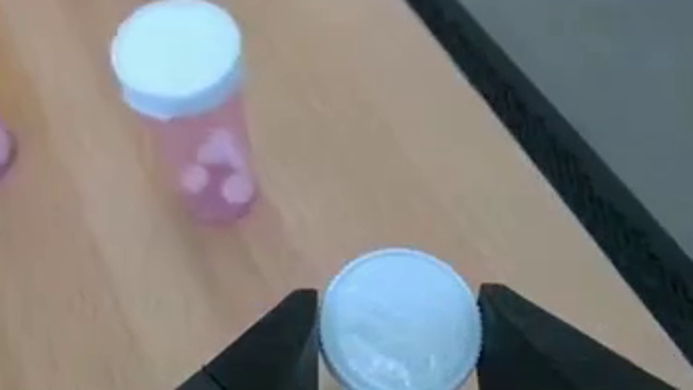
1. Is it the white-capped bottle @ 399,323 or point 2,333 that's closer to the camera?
the white-capped bottle @ 399,323
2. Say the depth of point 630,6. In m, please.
It's roughly 1.545 m from the lens.
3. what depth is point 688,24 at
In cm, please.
Somewhere near 152.7 cm.
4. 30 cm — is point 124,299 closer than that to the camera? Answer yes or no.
Yes
